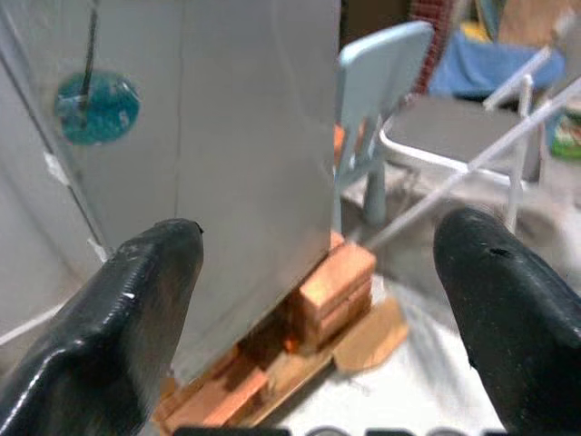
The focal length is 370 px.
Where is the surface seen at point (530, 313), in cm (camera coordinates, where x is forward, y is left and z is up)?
(6.3, -4.1, -1.6)

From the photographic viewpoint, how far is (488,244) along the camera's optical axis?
0.078m

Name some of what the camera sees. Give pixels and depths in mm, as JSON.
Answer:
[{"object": "round blue sticker", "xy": [92, 106], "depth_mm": 341}]

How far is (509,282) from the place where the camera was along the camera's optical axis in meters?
0.069

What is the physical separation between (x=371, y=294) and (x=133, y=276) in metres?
0.943

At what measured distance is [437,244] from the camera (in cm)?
10.2

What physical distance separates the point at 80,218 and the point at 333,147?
0.473m

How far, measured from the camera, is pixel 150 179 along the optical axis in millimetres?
421

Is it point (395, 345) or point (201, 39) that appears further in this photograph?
point (395, 345)

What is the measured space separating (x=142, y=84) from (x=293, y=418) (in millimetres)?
731

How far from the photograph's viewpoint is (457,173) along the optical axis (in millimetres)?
830

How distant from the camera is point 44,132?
12.75 inches

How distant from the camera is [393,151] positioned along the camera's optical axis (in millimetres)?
889

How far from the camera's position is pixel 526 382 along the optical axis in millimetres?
65

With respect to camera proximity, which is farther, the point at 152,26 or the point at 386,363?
the point at 386,363

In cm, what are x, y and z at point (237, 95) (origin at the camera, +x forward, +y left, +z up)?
(47.3, 7.0, 15.6)

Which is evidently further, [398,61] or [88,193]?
[398,61]

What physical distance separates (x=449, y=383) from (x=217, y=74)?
0.825 meters
